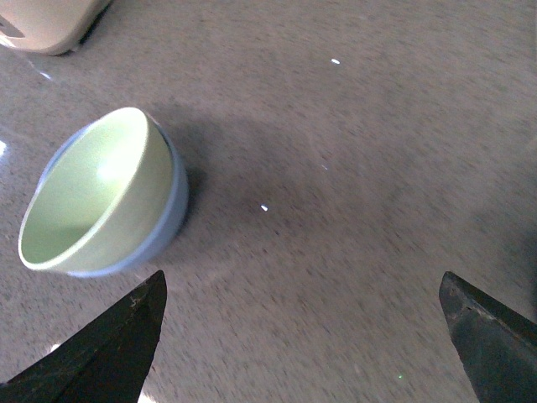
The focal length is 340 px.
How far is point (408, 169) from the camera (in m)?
0.260
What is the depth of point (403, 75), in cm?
28.8
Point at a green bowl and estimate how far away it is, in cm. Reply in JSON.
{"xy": [93, 196], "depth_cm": 30.2}
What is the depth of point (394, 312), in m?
0.230
